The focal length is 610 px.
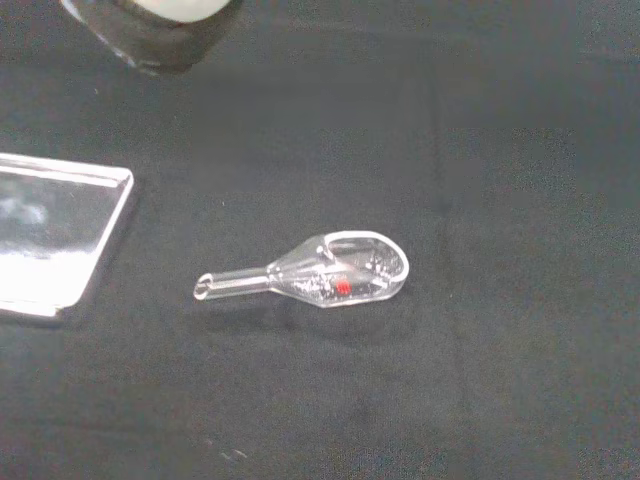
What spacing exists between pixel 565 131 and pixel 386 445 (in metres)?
0.279

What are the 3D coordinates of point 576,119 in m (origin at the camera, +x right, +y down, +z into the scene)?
(0.184, -0.088, 0.447)

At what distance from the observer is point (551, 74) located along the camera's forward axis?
1.601 ft

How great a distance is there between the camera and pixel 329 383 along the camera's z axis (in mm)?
281

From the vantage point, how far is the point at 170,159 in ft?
1.244

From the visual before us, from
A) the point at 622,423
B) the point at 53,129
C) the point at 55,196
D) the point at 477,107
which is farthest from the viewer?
the point at 477,107

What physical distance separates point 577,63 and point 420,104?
6.15 inches

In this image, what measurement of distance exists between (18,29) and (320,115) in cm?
24.5

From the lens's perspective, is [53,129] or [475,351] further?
[53,129]

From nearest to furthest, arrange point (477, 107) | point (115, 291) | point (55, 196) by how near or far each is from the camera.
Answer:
point (115, 291) → point (55, 196) → point (477, 107)

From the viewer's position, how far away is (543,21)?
54.9 cm

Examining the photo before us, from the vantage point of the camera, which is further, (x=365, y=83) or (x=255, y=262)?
(x=365, y=83)

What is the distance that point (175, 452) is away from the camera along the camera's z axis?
25.3 centimetres

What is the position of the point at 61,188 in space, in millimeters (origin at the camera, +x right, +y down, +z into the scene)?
(-150, -30, 353)

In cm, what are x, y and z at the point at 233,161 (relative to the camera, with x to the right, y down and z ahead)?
(-5.6, -5.0, 38.3)

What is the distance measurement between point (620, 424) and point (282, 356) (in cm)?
15.7

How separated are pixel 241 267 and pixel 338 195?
0.267ft

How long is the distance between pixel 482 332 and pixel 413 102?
0.660ft

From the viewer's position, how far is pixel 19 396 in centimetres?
26.5

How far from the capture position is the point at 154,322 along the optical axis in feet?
0.971

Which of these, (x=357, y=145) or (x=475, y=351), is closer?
(x=475, y=351)

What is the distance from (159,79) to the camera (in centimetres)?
43.7

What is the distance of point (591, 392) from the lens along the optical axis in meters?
0.290
